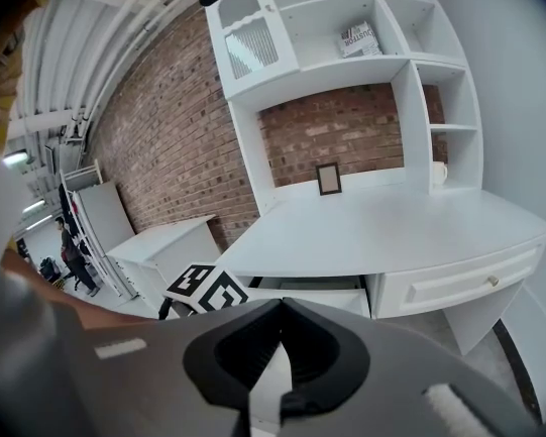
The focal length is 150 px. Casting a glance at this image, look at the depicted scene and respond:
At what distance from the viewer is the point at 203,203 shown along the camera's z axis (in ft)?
3.778

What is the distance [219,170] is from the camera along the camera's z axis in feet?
3.263

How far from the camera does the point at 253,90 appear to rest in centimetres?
48.1

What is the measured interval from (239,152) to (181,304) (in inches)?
36.36

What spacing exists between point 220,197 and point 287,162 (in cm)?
54.5

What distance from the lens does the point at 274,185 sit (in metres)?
0.840

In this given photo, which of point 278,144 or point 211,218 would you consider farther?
point 211,218

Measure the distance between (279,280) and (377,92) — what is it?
1.046 m

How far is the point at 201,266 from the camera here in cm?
17.4

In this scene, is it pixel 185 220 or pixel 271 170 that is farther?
pixel 185 220

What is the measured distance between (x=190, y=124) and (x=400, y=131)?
1.309m

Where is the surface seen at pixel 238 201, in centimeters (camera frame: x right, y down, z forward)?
(-23.9, -11.9, 104.5)

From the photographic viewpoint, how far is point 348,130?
66.5 centimetres

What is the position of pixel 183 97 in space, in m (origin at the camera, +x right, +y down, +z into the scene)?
(-0.662, -0.872, 0.849)

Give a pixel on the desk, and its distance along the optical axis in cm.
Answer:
(391, 233), 29.3 cm

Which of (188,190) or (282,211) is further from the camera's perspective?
(188,190)

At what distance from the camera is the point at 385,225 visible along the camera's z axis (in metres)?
0.332

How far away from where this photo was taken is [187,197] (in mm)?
1183
